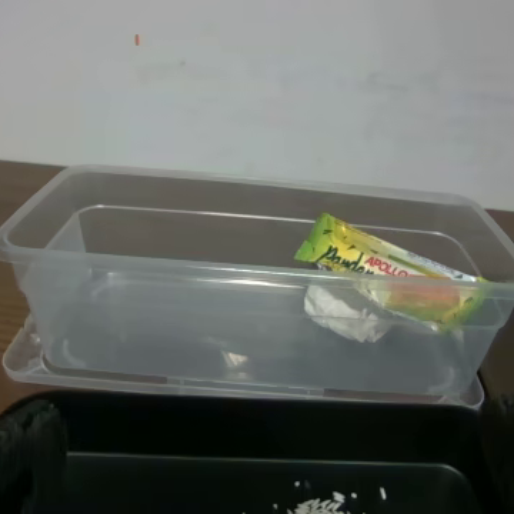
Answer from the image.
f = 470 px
Question: How far from the tips of my gripper is the crumpled white napkin near x=349, y=311? (Unit: cm) Answer in a sentence.
Answer: The separation between the fingertips and the crumpled white napkin near x=349, y=311 measures 17.9 cm.

